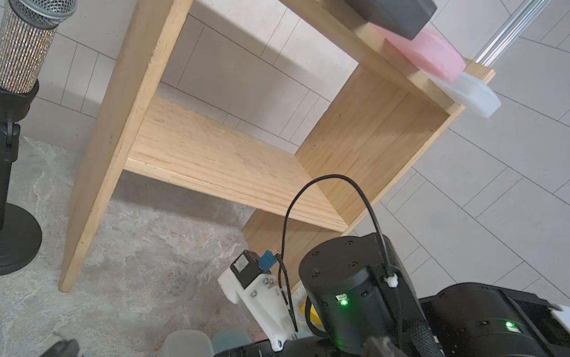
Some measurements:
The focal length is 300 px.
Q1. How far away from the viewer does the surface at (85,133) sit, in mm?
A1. Maybe 564 mm.

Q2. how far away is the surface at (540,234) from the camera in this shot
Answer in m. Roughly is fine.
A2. Roughly 0.77 m from the viewpoint.

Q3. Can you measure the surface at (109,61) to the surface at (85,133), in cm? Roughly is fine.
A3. I get 15 cm.

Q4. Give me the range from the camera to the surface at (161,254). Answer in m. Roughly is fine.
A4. Looks like 0.48 m.

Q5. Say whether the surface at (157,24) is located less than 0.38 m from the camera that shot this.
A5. yes

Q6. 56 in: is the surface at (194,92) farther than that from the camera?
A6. no

